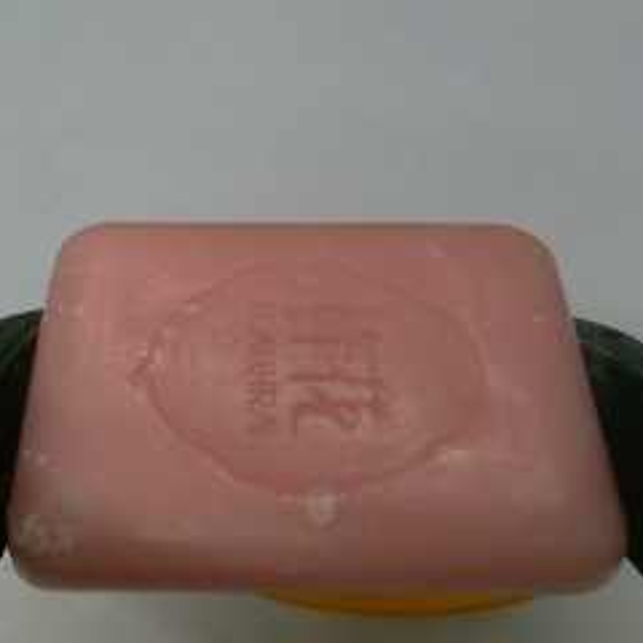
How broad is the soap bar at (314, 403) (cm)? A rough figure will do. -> 5
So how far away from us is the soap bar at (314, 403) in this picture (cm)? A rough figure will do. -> 7
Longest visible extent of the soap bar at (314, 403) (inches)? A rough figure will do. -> 3
